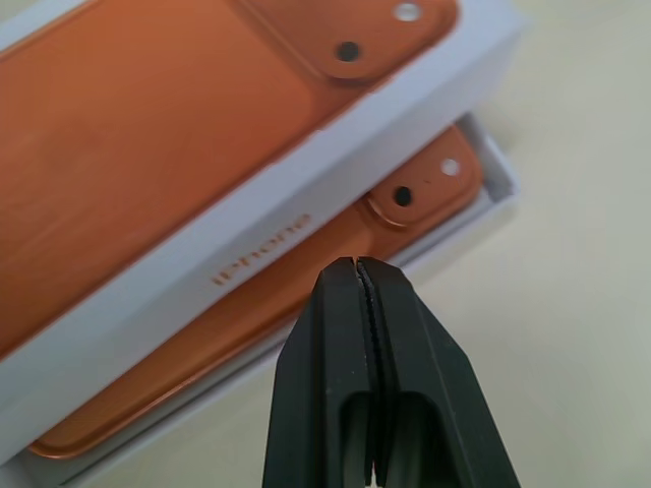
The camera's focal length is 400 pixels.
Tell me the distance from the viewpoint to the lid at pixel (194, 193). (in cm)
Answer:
~9.1 centimeters.
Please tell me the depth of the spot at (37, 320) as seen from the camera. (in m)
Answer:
~0.092 meters.
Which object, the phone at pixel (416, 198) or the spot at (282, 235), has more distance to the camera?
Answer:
The phone at pixel (416, 198).
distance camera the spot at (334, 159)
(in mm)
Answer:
~88 millimeters.
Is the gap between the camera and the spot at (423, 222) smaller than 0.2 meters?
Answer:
Yes.
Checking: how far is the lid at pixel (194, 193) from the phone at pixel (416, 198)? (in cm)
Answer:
~6.7 centimeters.
